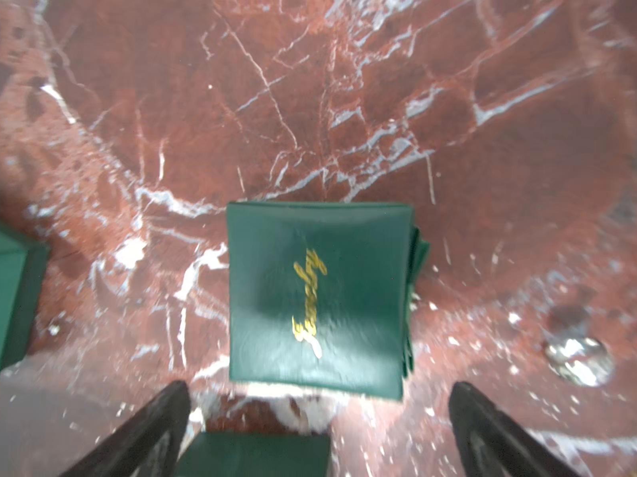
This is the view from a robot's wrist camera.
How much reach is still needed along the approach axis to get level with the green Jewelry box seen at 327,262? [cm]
roughly 4.1 centimetres

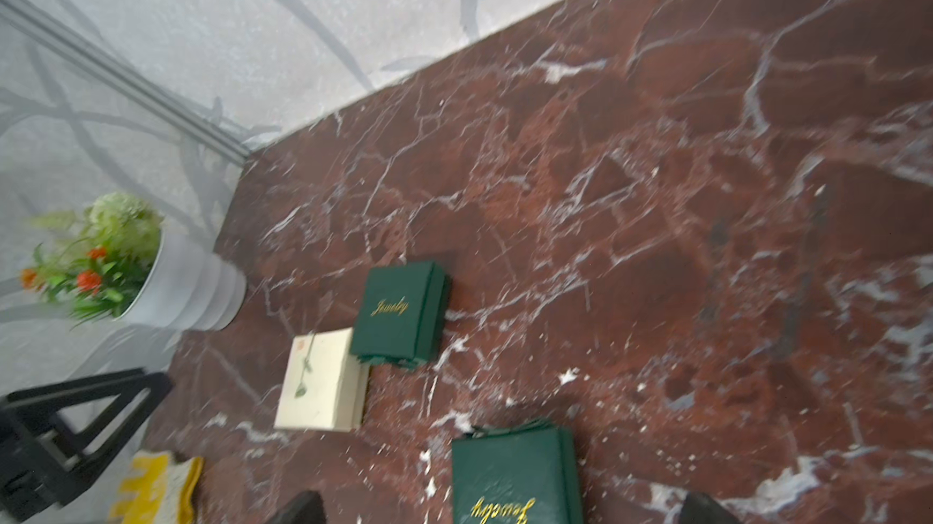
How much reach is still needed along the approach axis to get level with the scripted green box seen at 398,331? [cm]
roughly 21.6 centimetres

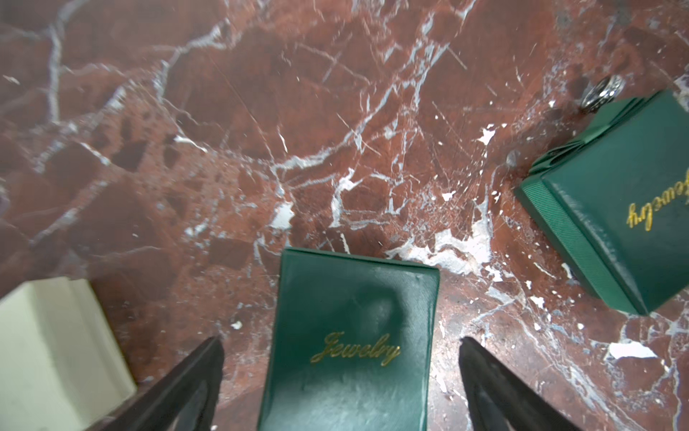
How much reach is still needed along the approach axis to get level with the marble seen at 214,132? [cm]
roughly 13.1 centimetres

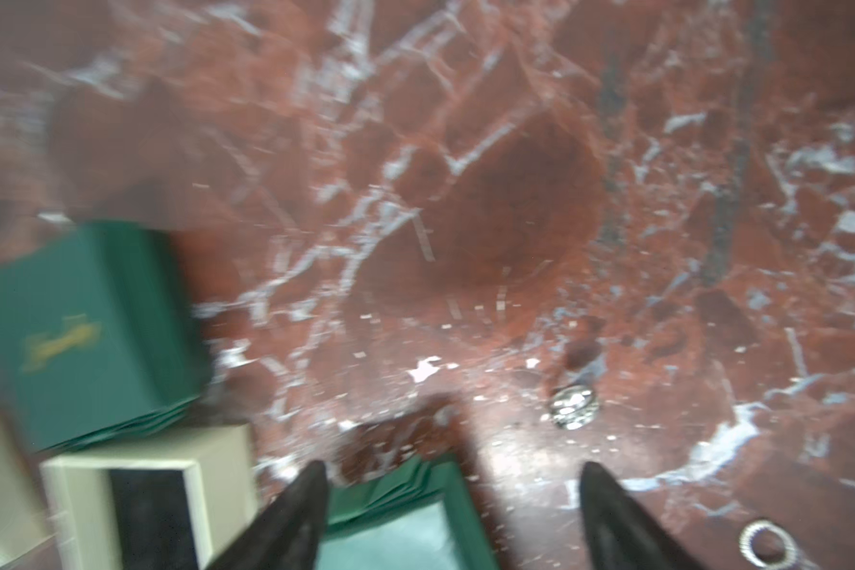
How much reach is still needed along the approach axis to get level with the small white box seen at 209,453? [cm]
roughly 4.4 centimetres

